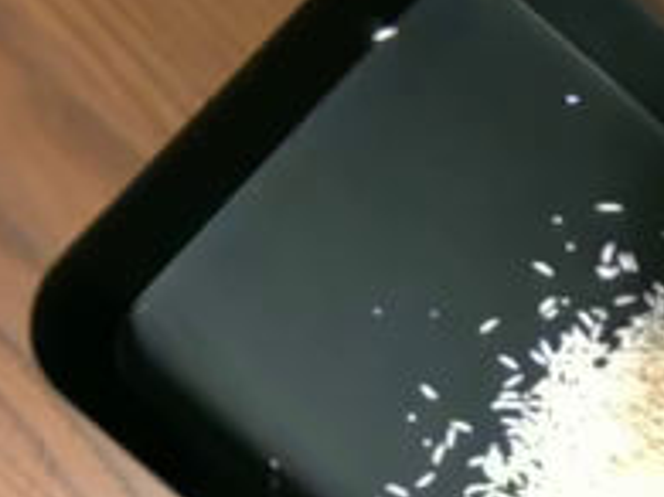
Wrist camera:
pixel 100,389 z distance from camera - 35.3 centimetres
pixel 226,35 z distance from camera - 37.2 centimetres
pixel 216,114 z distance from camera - 34.4 centimetres
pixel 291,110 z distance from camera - 35.8 centimetres
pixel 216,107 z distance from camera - 34.3 centimetres
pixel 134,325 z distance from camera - 36.0 centimetres
